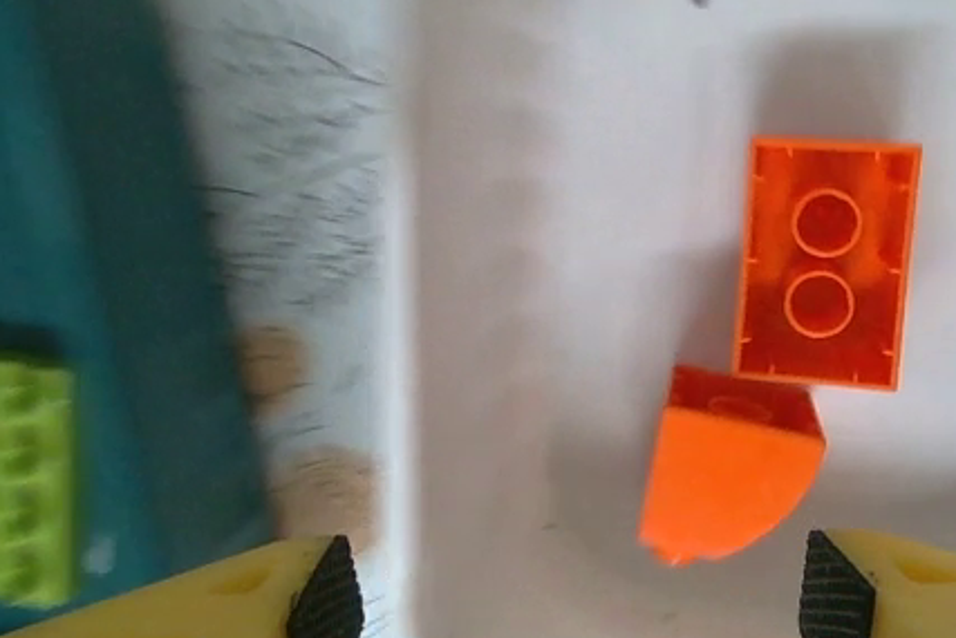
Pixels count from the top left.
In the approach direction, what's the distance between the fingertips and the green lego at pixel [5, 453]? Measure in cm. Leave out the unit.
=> 10.7
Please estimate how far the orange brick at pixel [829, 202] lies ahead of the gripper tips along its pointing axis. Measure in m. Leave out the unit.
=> 0.084
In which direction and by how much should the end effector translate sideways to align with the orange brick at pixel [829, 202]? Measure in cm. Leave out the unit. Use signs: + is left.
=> -4.9
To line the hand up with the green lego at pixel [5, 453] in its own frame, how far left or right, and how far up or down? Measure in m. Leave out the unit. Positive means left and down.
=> (0.143, 0.069)
